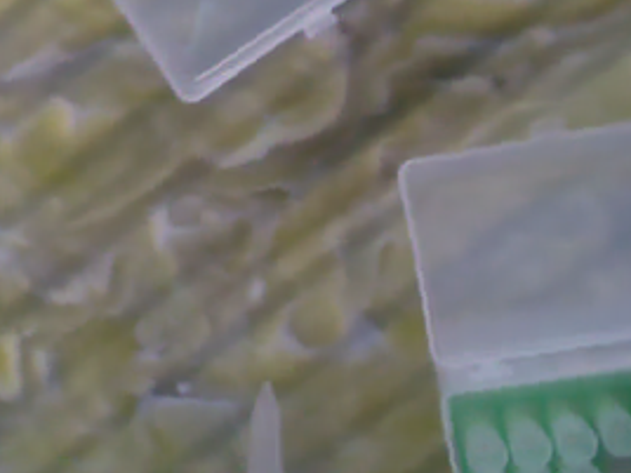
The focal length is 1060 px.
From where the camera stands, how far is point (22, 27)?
0.540 meters

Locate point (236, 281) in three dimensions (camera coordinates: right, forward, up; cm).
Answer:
(-4.2, 56.0, -2.4)

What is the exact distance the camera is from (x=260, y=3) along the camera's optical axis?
20.93 inches

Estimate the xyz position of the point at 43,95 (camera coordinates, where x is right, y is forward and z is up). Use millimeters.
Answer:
(-141, 546, 73)

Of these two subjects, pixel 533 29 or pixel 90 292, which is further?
pixel 90 292

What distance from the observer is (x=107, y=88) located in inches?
21.40

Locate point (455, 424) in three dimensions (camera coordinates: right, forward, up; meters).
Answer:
(0.055, 0.427, -0.075)

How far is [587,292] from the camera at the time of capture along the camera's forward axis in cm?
55.0

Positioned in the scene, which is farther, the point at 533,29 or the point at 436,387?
the point at 436,387

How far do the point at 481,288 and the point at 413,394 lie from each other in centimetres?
6.8

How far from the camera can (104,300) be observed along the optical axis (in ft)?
1.855

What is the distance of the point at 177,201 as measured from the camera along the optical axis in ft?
1.816

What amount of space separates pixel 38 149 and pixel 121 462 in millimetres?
176

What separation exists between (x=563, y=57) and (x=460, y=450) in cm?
21.3

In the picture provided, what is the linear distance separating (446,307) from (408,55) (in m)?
0.131

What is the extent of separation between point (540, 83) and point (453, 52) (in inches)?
1.81

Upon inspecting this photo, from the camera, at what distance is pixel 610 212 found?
0.544 m

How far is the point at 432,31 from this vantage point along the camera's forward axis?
531 mm

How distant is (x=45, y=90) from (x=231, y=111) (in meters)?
0.097

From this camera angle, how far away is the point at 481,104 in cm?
53.7
